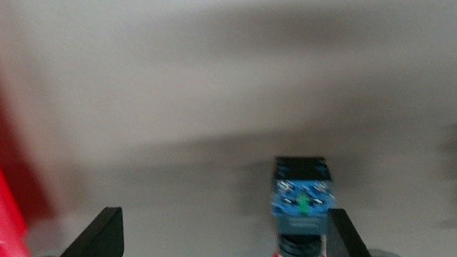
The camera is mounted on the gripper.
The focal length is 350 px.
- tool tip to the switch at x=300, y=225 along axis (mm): 38
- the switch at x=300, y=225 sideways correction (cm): right: 4
